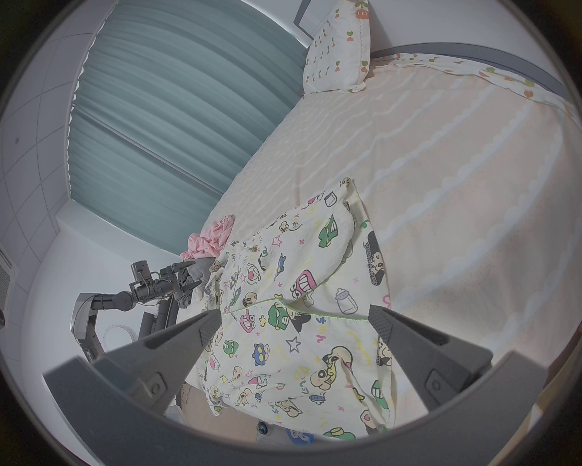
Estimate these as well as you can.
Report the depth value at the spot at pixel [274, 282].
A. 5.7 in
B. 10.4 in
B. 10.4 in
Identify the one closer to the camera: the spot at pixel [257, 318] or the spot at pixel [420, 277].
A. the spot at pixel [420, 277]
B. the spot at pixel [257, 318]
A. the spot at pixel [420, 277]
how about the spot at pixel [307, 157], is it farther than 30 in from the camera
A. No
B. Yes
A. No
